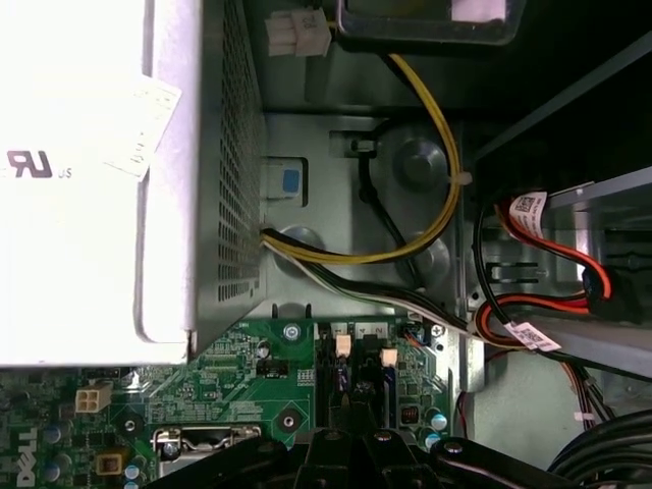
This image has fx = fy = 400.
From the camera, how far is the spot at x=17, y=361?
57 millimetres
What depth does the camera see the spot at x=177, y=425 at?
192 millimetres
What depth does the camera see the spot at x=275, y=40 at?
127 millimetres
